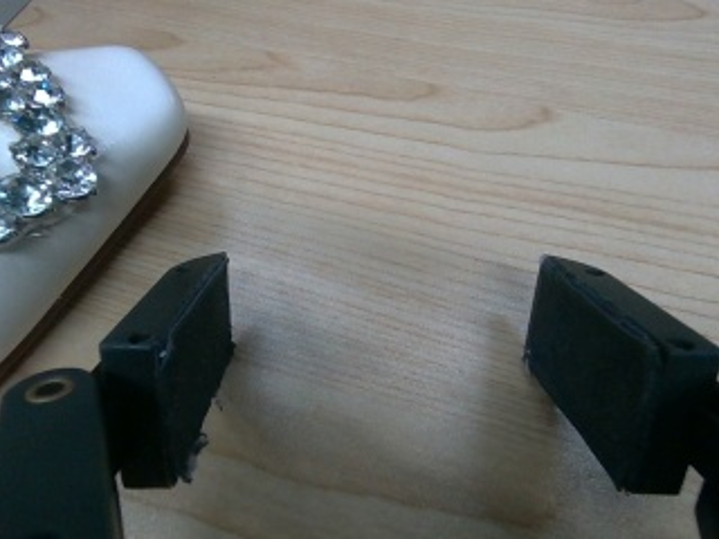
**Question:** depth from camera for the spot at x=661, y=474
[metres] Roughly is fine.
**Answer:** 0.07 m.

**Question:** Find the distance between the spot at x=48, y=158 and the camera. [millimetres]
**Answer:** 90 mm.

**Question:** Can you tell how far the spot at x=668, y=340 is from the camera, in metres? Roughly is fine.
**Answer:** 0.07 m.

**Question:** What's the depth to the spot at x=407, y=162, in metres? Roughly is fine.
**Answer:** 0.14 m.

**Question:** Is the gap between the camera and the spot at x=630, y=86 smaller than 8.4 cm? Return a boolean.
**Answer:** False

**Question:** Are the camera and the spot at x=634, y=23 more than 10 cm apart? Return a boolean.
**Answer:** True

